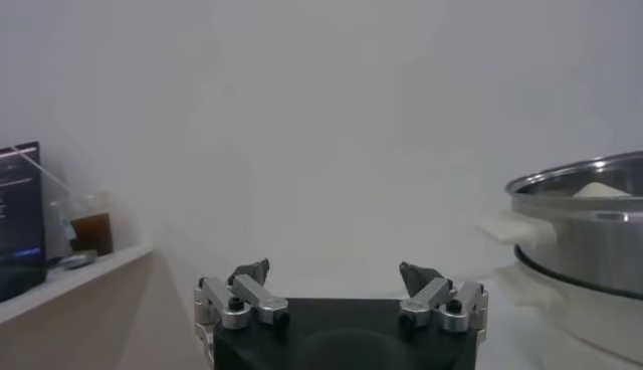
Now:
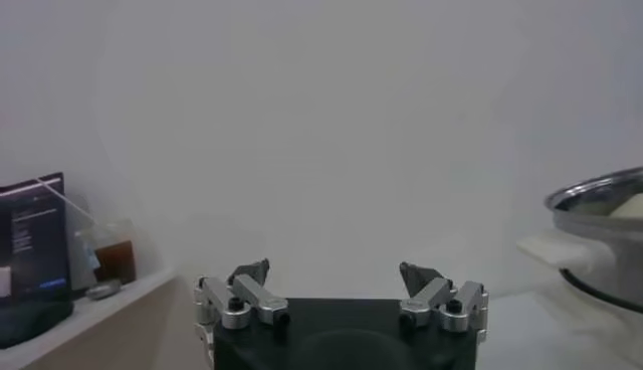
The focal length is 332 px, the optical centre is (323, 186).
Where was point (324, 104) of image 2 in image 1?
[306, 85]
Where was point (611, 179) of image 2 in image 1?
[567, 169]
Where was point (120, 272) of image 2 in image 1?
[96, 244]
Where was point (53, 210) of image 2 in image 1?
[29, 179]
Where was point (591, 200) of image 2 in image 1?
[549, 188]
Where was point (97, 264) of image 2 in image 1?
[73, 235]
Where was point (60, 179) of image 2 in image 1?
[36, 148]
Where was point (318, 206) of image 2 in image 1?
[297, 186]
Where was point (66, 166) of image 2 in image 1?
[43, 135]
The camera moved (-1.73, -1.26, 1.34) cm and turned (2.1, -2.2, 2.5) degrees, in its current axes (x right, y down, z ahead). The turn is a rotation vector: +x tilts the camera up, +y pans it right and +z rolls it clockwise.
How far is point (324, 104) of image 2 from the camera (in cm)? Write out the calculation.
Same point in image 1: (306, 85)
Lens distortion: small
With the camera's turn undone = (306, 85) rotated by (-2.1, 2.2, -2.5) degrees = (315, 99)
Disparity in x = 315 - 324 = -9 px, too small to triangulate
Estimated depth ~ 64.5 cm
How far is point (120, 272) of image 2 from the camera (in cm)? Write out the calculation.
Same point in image 1: (96, 244)
Lens distortion: small
With the camera's turn undone = (96, 244) rotated by (-2.1, 2.2, -2.5) degrees = (116, 264)
Disparity in y = 264 - 272 = -8 px, too small to triangulate
Estimated depth ~ 63.3 cm
